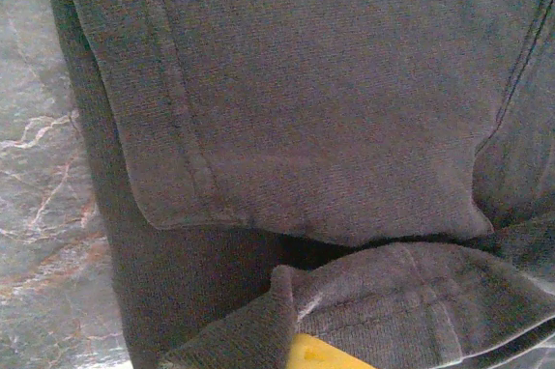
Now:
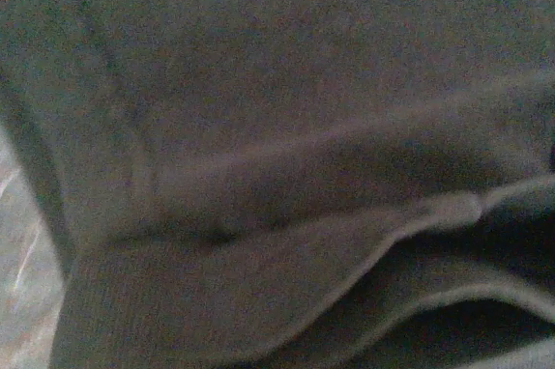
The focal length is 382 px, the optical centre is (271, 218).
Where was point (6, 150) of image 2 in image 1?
[55, 99]
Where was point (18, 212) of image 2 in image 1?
[53, 155]
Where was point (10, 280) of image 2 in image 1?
[30, 216]
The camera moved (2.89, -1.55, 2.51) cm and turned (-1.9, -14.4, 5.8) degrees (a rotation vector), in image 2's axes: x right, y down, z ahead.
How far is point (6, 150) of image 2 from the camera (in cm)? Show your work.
Same point in image 1: (55, 99)
Lens distortion: small
Corrected for the turn = (55, 99) rotated by (1.9, 14.4, -5.8) degrees = (156, 114)
Parallax in x = 156 - 6 = 150 px
Pixels from centre = 156 - 271 = -115 px
Depth = (focal length * move right - pixels from centre * move ahead) / parallax = (382 * 2.89 - (-115) * 2.51) / 150 = (1103.98 - (-288.65)) / 150 = 1392.63 / 150 = 9.3 cm
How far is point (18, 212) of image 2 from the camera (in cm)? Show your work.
Same point in image 1: (53, 155)
Lens distortion: small
Corrected for the turn = (53, 155) rotated by (1.9, 14.4, -5.8) degrees = (160, 165)
Parallax in x = 160 - 18 = 142 px
Pixels from centre = 160 - 271 = -111 px
Depth = (focal length * move right - pixels from centre * move ahead) / parallax = (382 * 2.89 - (-111) * 2.51) / 142 = (1103.98 - (-278.61)) / 142 = 1382.59 / 142 = 9.7 cm
